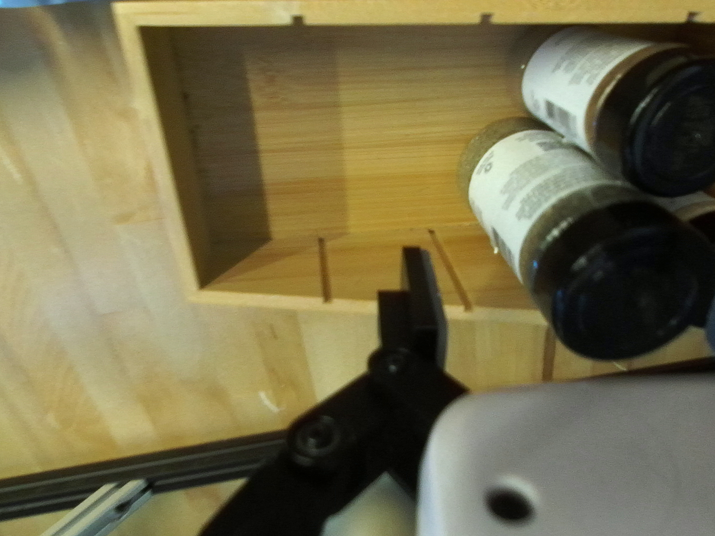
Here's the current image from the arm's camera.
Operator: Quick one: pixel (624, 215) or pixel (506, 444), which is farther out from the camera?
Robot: pixel (624, 215)
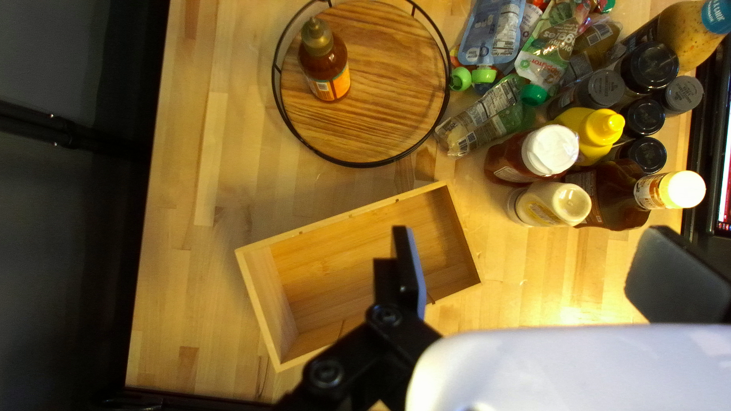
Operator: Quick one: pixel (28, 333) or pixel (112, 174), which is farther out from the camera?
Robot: pixel (112, 174)
